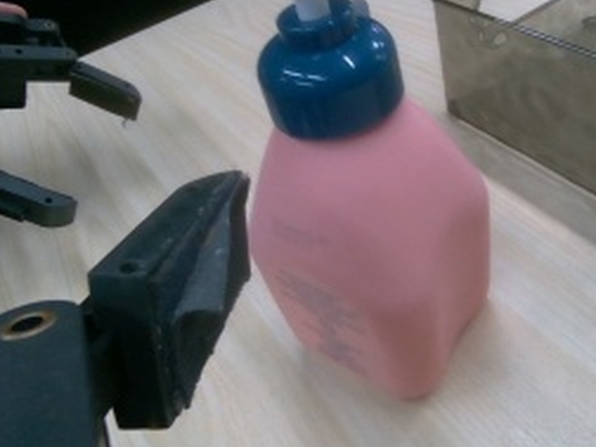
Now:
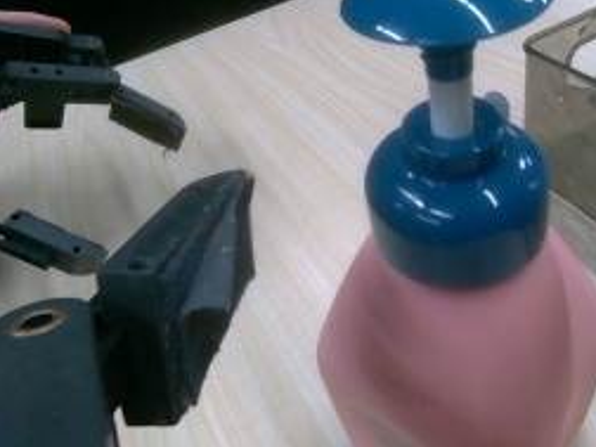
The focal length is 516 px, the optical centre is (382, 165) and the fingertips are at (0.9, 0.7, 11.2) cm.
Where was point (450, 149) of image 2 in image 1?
[313, 25]
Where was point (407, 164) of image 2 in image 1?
[287, 50]
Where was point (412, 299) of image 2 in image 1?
[305, 158]
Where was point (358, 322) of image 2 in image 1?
[270, 197]
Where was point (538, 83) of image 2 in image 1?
[449, 32]
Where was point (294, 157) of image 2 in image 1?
[243, 121]
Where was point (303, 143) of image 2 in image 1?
[252, 110]
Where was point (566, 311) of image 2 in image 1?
[425, 162]
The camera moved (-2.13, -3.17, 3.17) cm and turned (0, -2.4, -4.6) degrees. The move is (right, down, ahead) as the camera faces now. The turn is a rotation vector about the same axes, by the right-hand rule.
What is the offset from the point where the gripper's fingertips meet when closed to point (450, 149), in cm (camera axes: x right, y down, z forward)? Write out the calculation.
Match in image 1: (313, 25)
Lens distortion: small
Corrected for the turn = (313, 25) rotated by (0, 2.4, 4.6) degrees = (346, 21)
Disparity in y = 21 - 149 = -128 px
Pixels from centre = 21 - 165 = -144 px
Depth = (focal length * move down - pixels from centre * move ahead) / disparity = (516 * (-3.17) - (-144) * 3.17) / (-128) = (-1635.72 - (-456.48)) / (-128) = -1179.24 / (-128) = 9.2 cm
Right of the camera = (x - centre x) * depth / focal length = (450 - 382) * 9.2 / 516 = 1.2 cm
Down from the camera = (y - centre y) * depth / focal length = (149 - 165) * 9.2 / 516 = -0.3 cm
From the fingertips = (right, down, depth) - fingertips = (1.2, -0.3, 9.2) - (0.9, 0.7, 11.2) = (0.3, -1.0, -2.0) cm
Would the fingertips close on that exact spot? maybe
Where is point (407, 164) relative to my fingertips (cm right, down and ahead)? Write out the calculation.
Match in image 1: (287, 50)
Lens distortion: small
Corrected for the turn = (287, 50) rotated by (0, 2.4, 4.6) degrees = (319, 44)
Disparity in y = 44 - 164 = -120 px
Pixels from centre = 44 - 165 = -121 px
Depth = (focal length * move down - pixels from centre * move ahead) / disparity = (516 * (-3.17) - (-121) * 3.17) / (-120) = (-1635.72 - (-383.57)) / (-120) = -1252.15 / (-120) = 10.4 cm
Right of the camera = (x - centre x) * depth / focal length = (407 - 382) * 10.4 / 516 = 0.5 cm
Down from the camera = (y - centre y) * depth / focal length = (164 - 165) * 10.4 / 516 = 0.0 cm
From the fingertips = (right, down, depth) - fingertips = (0.5, 0.0, 10.4) - (0.9, 0.7, 11.2) = (-0.4, -0.7, -0.8) cm
Would the fingertips close on that exact spot? yes
